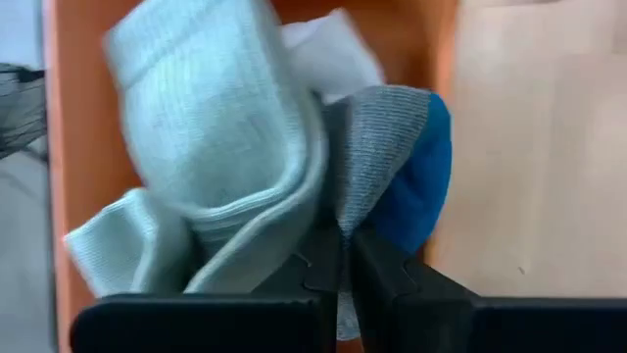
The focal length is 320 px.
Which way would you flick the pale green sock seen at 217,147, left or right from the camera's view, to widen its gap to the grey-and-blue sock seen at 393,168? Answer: left
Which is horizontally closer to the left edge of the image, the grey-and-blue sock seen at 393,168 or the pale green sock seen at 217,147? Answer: the pale green sock
